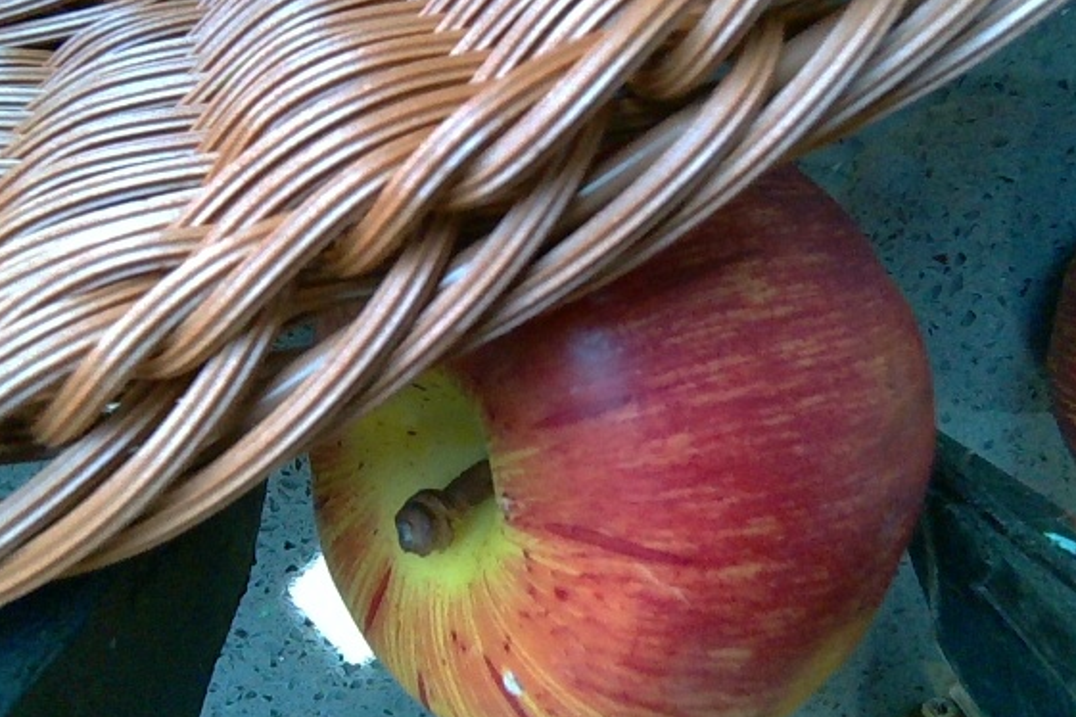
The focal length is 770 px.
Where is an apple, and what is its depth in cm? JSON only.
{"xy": [672, 543], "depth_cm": 5.9}
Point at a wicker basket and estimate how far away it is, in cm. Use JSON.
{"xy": [152, 250], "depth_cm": 5.3}
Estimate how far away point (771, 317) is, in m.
0.063
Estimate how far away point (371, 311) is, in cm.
5.0
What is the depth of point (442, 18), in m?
0.064
